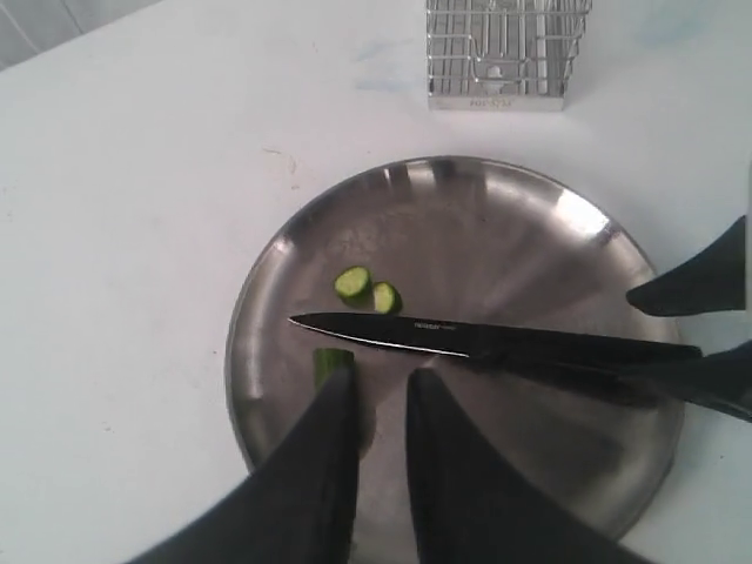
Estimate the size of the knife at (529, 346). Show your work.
Real size: about 20.8 cm
Endpoints: (298, 325), (670, 360)
Apparent size = sqrt((670 - 298)^2 + (360 - 325)^2) = 374 px
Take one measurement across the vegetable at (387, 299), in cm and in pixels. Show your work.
Real size: about 2.0 cm
Endpoints: (387, 282), (387, 313)
Apparent size = 313 - 282 = 31 px
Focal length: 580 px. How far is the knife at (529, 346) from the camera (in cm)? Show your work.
Depth = focal length * real size / apparent size = 580 * 20.8 / 374 = 32.3 cm
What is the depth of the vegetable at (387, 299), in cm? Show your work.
Depth = focal length * real size / apparent size = 580 * 2.0 / 31 = 37.4 cm
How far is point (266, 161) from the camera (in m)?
0.43
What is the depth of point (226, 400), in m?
0.33
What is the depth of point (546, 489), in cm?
30.5
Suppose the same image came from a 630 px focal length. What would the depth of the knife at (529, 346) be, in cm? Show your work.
Depth = focal length * real size / apparent size = 630 * 20.8 / 374 = 35.0 cm
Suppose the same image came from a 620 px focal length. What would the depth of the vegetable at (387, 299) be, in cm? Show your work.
Depth = focal length * real size / apparent size = 620 * 2.0 / 31 = 40.0 cm
